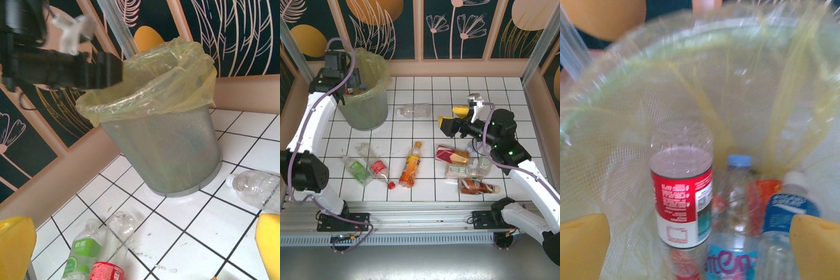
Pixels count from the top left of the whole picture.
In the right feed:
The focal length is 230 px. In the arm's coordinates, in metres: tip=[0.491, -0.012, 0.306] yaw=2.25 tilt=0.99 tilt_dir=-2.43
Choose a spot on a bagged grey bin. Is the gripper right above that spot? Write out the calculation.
Bagged grey bin: at (598, 116)
Going straight down, the gripper lands at: (708, 259)
Error right in the image ≈ -0.072 m
Error up in the image ≈ 0.078 m
Image right, in the arm's axes = (cos(yaw), sin(yaw)) = (cos(2.25), sin(2.25)) = (-0.628, 0.778)
Image up, in the arm's axes = (-sin(yaw), cos(yaw)) = (-0.778, -0.628)
Move = error right × image right + error up × image up = -0.072 × (-0.628, 0.778) + 0.078 × (-0.778, -0.628) = (-0.015, -0.105) m
New position = tip + move = (0.491, -0.012) + (-0.015, -0.105) = (0.476, -0.117) m
Length of the move = √((-0.015)² + (-0.105)²) = 0.106 m
Lined up (within 0.02 m)? 0.106 ≥ 0.02, so no
